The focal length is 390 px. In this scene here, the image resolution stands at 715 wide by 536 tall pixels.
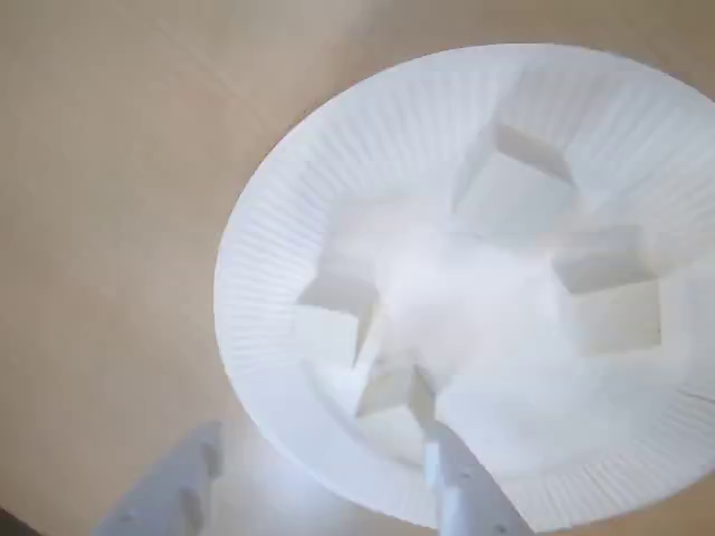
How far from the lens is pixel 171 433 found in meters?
0.24

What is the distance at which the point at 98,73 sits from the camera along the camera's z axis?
137 millimetres

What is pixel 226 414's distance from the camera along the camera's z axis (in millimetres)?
217
